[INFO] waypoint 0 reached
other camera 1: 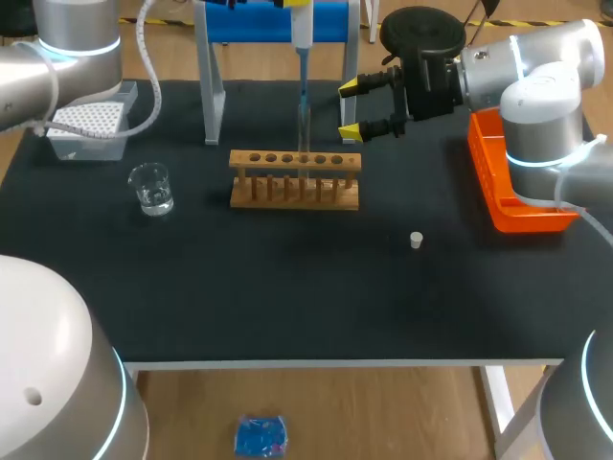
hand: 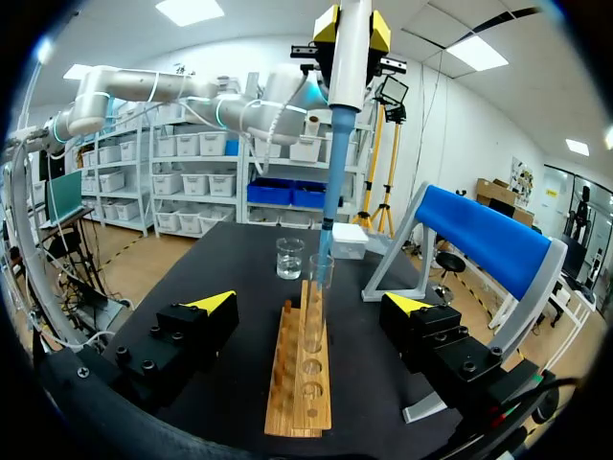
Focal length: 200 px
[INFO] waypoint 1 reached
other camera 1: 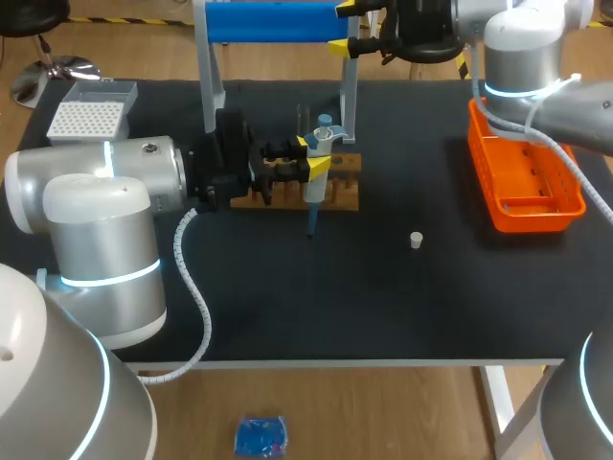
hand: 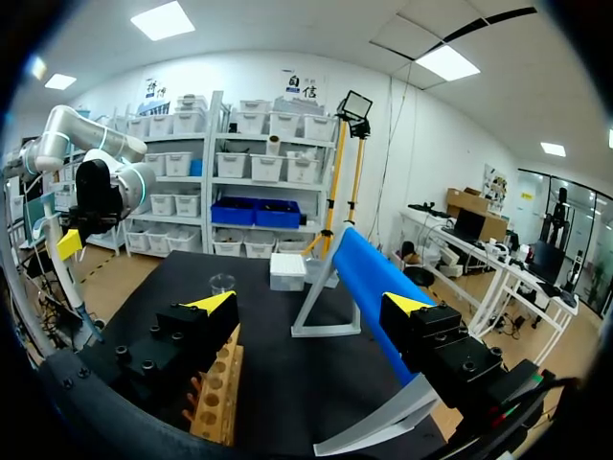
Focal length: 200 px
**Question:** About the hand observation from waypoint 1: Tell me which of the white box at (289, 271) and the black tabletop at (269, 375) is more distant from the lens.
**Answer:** Probably the white box.

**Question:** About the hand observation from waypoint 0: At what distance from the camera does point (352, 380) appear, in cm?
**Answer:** Close to 22.9 centimeters.

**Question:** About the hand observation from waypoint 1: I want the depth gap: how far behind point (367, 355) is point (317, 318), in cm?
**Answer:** Approximately 12.2 centimeters.

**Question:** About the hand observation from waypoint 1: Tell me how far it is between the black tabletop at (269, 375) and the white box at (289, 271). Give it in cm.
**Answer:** Just about 31.3 centimeters.

